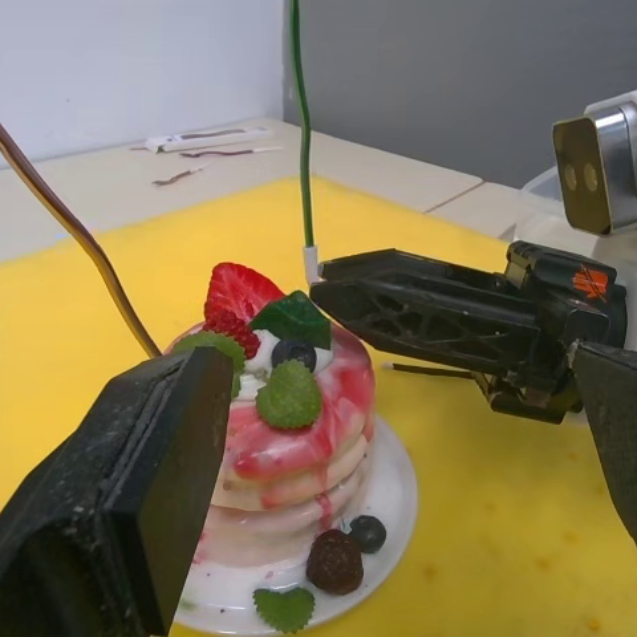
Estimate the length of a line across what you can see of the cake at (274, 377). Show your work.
Physical size ≈ 9.5 cm
Edges: (263, 276), (294, 556)
Size in pixels = √((294 - 263)² + (556 - 276)²) = 282 px
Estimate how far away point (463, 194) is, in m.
0.60
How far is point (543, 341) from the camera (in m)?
0.17
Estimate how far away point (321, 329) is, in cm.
17.3
